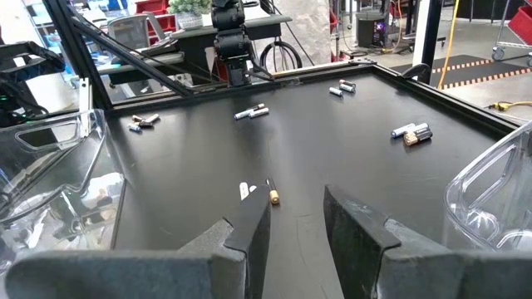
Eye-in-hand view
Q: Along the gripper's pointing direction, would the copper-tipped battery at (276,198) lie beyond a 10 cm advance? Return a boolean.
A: True
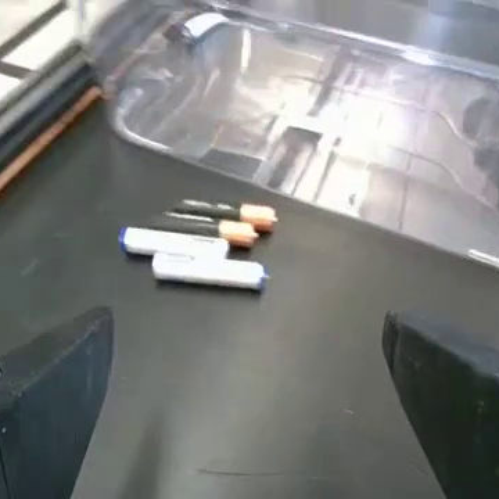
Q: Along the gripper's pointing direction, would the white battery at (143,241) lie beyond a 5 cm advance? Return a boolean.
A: True
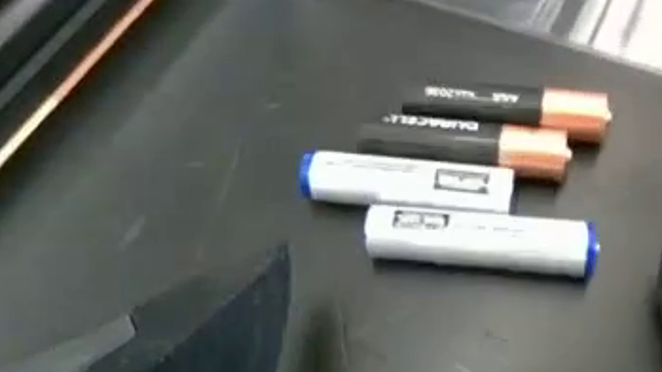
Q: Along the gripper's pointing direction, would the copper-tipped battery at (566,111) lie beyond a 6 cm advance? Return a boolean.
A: False
